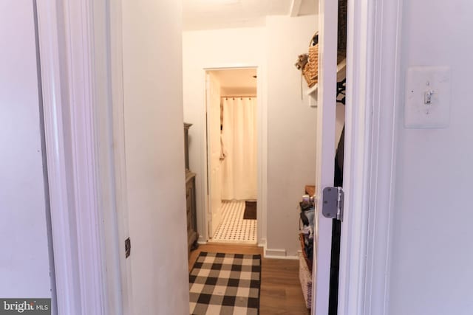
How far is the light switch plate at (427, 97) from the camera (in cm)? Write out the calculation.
Edges: (427, 65), (427, 128)
True size ≈ 14.0 cm
Size in pixels = 128 - 65 = 63 px
Focal length ≈ 250 px
Depth = focal length × true size / size in pixels = 250 × 14.0 / 63 = 55.6 cm
